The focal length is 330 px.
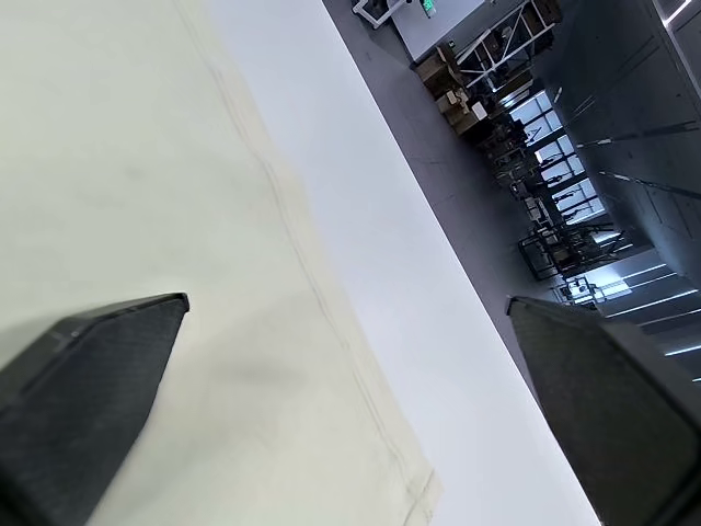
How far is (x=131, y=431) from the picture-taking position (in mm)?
71

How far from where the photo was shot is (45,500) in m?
0.048

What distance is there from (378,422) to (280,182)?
4.53 inches

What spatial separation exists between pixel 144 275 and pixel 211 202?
41mm

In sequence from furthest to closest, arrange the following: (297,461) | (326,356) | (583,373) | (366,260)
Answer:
(366,260) → (326,356) → (297,461) → (583,373)

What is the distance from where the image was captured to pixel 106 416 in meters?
0.061

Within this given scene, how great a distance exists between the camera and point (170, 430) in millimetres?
77

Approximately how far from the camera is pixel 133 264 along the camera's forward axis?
0.289 ft

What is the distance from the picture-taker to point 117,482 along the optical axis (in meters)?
0.062

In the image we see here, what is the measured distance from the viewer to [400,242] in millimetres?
232

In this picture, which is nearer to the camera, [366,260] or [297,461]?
[297,461]

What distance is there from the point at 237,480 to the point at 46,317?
5.7cm

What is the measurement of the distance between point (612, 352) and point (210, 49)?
0.190 metres

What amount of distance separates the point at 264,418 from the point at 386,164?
0.736ft

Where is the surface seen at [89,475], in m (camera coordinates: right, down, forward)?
(-0.045, 0.033, 0.057)

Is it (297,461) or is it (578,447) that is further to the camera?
(297,461)

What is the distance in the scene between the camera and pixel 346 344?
0.144 meters

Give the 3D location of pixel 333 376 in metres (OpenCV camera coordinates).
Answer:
(-0.006, 0.037, 0.130)

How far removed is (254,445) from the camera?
0.299 ft

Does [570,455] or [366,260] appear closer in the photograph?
[570,455]

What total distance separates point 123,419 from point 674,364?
9.8 centimetres

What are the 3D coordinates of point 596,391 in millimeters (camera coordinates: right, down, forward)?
(45, 20, 61)

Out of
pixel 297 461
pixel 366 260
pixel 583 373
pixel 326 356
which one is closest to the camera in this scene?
pixel 583 373
